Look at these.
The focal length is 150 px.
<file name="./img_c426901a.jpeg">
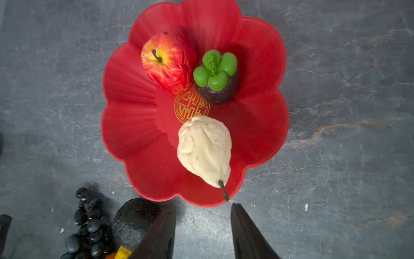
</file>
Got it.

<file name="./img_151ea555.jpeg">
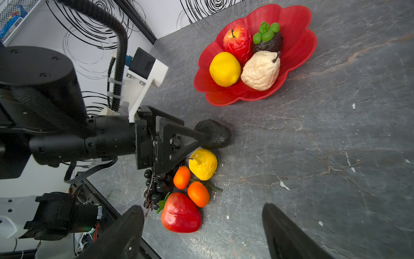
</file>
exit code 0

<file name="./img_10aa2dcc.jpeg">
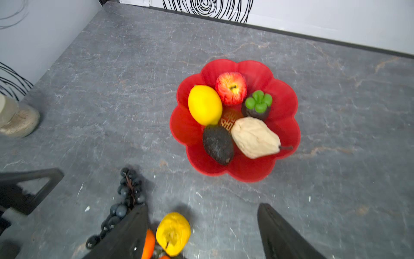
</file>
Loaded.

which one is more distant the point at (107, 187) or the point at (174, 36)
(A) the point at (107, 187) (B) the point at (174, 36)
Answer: B
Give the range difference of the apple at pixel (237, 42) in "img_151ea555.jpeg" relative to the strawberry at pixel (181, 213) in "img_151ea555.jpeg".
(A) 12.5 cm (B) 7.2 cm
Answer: B
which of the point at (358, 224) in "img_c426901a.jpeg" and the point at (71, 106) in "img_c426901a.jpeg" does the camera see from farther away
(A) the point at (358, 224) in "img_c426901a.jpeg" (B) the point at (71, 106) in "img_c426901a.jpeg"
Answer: B
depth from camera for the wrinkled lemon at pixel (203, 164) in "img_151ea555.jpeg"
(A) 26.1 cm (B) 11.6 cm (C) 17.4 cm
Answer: A
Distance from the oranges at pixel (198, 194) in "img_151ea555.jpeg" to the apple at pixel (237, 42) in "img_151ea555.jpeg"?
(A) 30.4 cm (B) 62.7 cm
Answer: A
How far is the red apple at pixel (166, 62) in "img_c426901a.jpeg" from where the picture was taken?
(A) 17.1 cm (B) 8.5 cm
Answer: A
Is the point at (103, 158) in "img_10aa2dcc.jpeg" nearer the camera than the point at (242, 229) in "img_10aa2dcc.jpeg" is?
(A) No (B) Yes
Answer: A
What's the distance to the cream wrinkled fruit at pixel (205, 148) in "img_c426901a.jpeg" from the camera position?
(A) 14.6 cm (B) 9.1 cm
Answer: A
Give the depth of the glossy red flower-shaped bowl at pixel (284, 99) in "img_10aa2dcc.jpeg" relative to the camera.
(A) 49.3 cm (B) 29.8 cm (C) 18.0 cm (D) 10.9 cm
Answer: B
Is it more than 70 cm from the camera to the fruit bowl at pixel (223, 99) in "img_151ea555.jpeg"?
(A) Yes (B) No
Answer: B
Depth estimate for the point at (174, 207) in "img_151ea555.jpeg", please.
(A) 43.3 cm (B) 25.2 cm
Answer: B
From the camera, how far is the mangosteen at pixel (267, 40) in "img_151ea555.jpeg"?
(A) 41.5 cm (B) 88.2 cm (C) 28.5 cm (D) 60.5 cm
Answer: C
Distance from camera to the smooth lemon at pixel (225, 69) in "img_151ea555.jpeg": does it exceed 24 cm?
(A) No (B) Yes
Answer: B
